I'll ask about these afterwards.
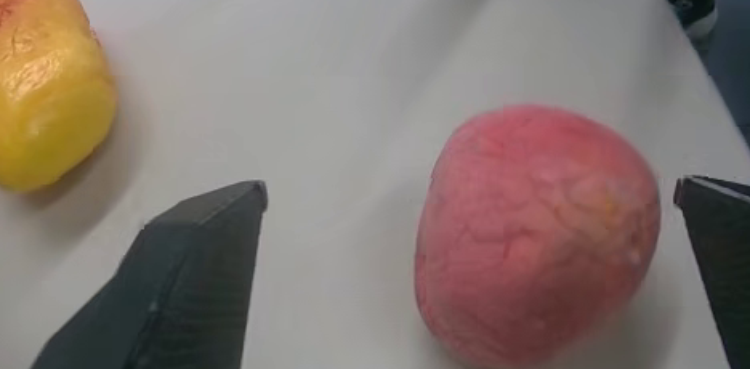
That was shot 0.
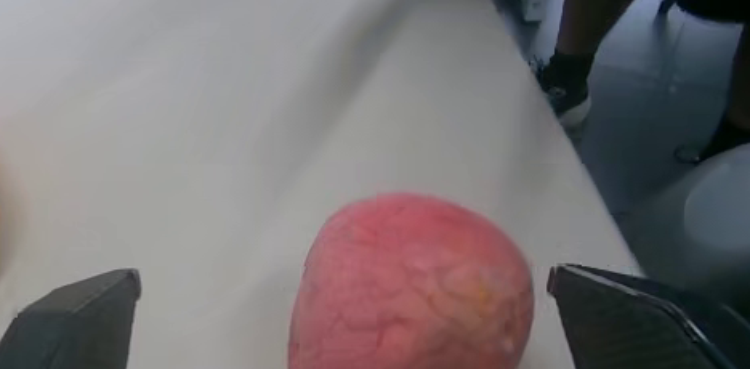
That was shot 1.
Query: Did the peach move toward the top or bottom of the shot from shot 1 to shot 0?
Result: Top.
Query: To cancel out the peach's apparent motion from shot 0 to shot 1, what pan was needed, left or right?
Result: Left.
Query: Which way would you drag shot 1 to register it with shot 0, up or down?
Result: Up.
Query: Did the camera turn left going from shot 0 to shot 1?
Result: No.
